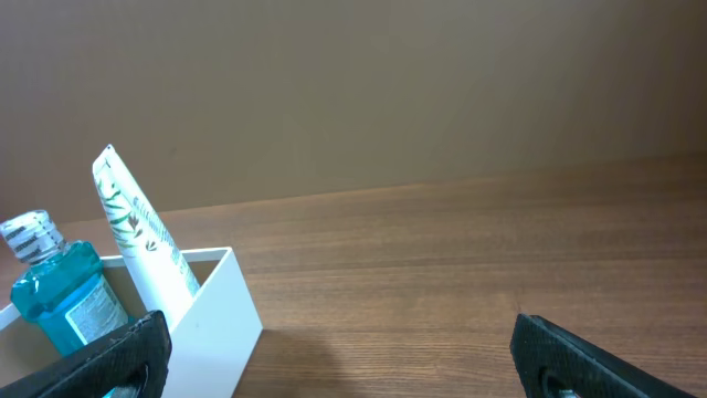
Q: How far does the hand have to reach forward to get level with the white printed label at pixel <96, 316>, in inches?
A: 6.5 inches
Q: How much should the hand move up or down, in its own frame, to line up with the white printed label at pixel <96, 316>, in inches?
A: down by 6.0 inches
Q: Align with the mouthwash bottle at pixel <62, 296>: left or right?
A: left
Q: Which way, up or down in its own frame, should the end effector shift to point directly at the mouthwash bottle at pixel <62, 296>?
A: down
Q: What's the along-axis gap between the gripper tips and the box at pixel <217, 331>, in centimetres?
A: 14.4 centimetres
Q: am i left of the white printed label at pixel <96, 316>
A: no
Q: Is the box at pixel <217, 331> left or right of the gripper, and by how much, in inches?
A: left by 4.3 inches
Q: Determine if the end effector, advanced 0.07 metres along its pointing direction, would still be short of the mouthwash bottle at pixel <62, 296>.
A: yes
